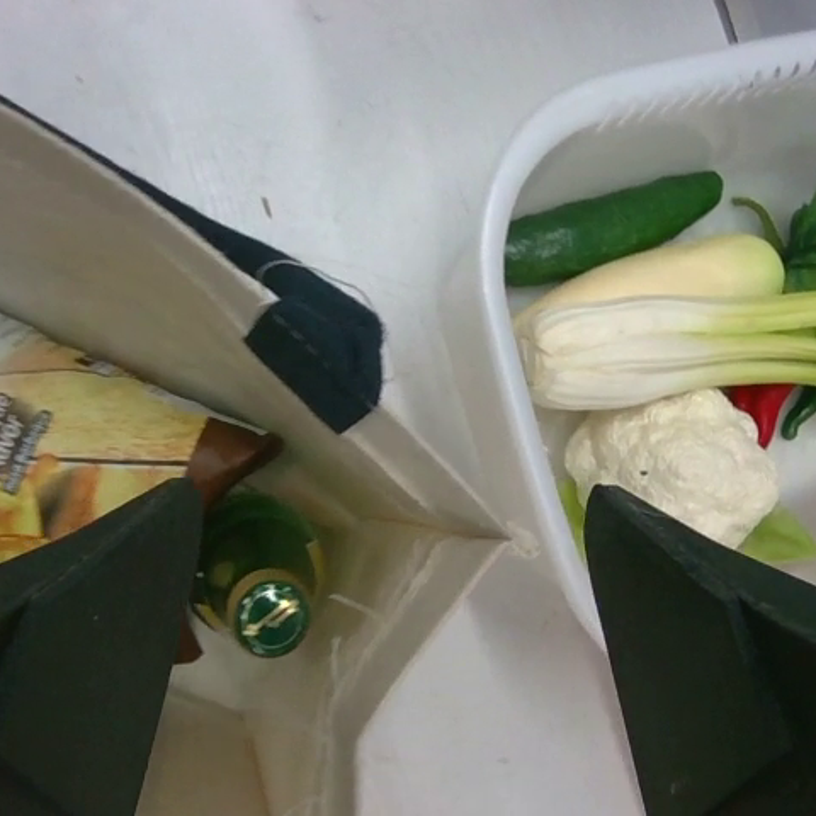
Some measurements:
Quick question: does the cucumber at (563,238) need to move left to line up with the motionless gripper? yes
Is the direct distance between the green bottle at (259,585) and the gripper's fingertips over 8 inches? no
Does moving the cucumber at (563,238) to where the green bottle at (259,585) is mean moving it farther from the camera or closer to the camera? closer
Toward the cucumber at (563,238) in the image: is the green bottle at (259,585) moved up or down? up
